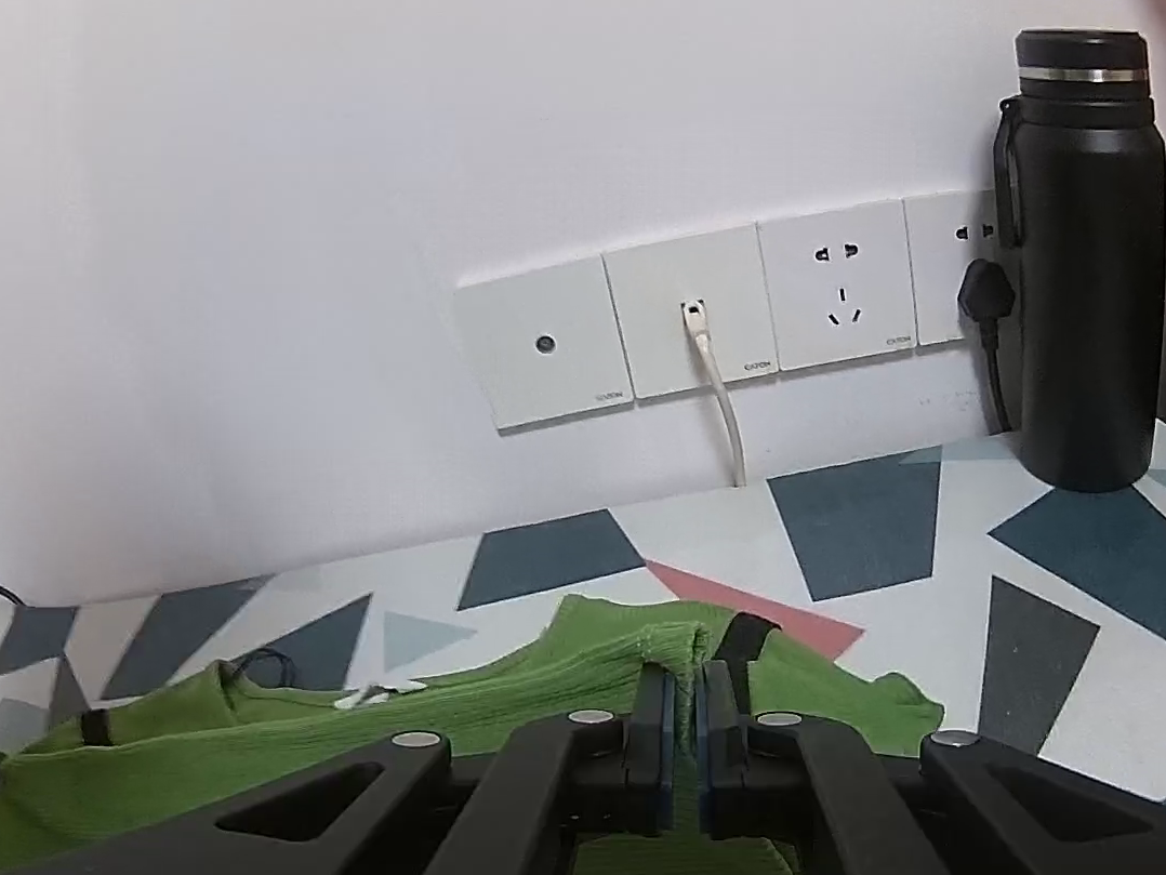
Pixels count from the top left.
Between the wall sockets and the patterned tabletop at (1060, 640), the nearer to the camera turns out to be the patterned tabletop.
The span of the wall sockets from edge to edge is 3.3 in.
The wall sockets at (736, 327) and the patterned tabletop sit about 9.4 in from each other.
